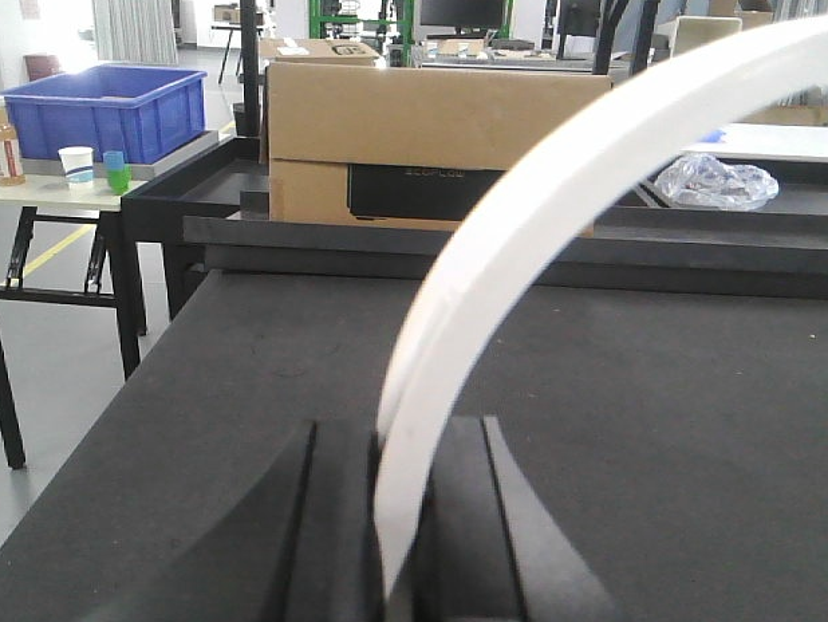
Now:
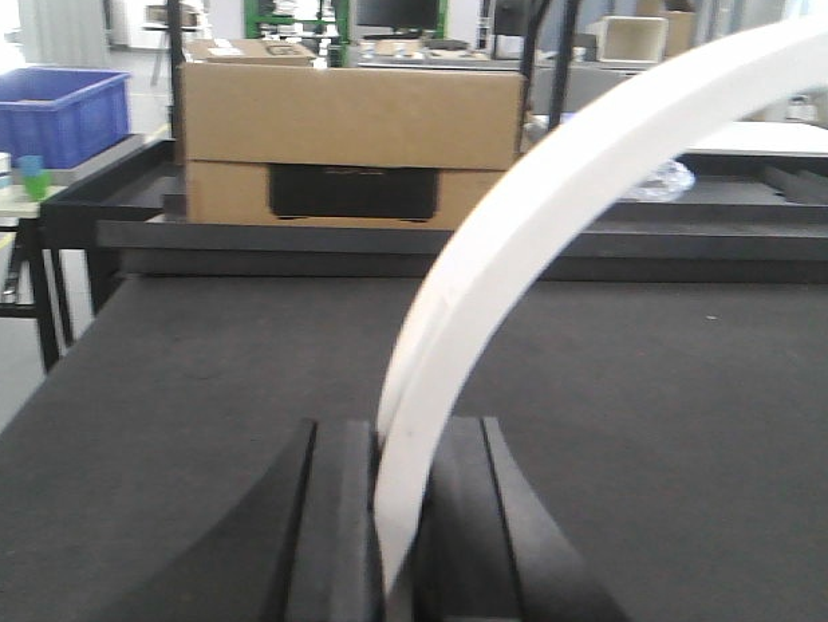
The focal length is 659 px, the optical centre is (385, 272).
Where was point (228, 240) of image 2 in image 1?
[308, 239]
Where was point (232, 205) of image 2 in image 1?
[313, 204]
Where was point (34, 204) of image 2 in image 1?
[116, 198]
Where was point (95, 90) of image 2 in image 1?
[173, 88]
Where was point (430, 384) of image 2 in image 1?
moved
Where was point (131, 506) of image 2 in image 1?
[226, 501]
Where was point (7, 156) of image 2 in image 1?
[91, 150]
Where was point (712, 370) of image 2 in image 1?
[815, 391]
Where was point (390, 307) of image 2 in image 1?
hidden
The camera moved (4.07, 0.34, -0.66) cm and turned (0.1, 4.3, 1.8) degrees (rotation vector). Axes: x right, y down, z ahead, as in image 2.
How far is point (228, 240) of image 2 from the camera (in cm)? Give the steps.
In image 1: (308, 239)
Lens distortion: small
With the camera's turn undone = (308, 239) rotated by (-0.1, -4.3, -1.8) degrees = (256, 243)
Parallax in x = 256 - 228 = 28 px
Pixels from centre = 256 - 385 = -129 px
Depth = (focal length * move right - pixels from centre * move ahead) / parallax = (659 * 4.07 - (-129) * (-0.66)) / 28 = (2682.13 - 85.14) / 28 = 2596.99 / 28 = 92.7 cm
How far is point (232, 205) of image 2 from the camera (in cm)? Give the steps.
In image 1: (313, 204)
Lens distortion: small
With the camera's turn undone = (313, 204) rotated by (-0.1, -4.3, -1.8) degrees = (260, 208)
Parallax in x = 260 - 232 = 28 px
Pixels from centre = 260 - 385 = -125 px
Depth = (focal length * move right - pixels from centre * move ahead) / parallax = (659 * 4.07 - (-125) * (-0.66)) / 28 = (2682.13 - 82.5) / 28 = 2599.63 / 28 = 92.8 cm
